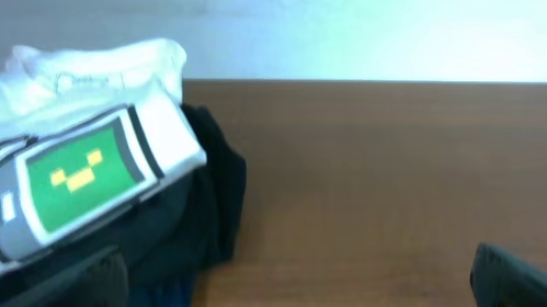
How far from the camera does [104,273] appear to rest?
0.089 m

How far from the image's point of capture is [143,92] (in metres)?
0.277

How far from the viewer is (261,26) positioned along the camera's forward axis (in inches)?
23.46

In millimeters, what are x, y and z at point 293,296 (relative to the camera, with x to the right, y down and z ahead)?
(17, 119, 301)

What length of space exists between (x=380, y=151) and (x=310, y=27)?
25.8 centimetres

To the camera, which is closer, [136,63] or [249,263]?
[249,263]

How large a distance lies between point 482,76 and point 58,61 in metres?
0.641

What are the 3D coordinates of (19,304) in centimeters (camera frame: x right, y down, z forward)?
(-4.6, 2.7, 6.9)

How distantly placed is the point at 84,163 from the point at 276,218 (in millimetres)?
192

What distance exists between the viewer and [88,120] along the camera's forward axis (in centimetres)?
26.7

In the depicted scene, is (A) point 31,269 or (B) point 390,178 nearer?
(A) point 31,269

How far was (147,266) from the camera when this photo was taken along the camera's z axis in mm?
276

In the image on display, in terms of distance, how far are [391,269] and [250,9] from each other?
455 mm

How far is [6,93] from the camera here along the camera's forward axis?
12.99 inches

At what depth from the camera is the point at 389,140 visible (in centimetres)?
47.9

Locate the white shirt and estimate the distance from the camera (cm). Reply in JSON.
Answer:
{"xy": [72, 161], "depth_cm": 24.3}

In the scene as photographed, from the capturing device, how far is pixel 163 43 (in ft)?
1.249

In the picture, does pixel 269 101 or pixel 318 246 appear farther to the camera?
pixel 269 101
